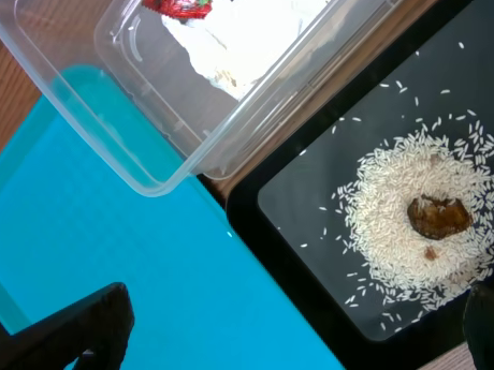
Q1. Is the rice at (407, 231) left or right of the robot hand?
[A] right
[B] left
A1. [A]

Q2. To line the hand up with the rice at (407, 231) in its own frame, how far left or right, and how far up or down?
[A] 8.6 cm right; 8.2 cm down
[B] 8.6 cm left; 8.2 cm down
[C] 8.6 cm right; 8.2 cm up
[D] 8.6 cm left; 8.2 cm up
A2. [A]

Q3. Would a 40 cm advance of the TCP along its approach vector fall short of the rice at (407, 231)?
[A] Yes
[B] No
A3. [B]

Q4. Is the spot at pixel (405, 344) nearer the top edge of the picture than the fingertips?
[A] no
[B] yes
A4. [A]

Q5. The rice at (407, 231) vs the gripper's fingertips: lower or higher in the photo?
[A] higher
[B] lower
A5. [A]

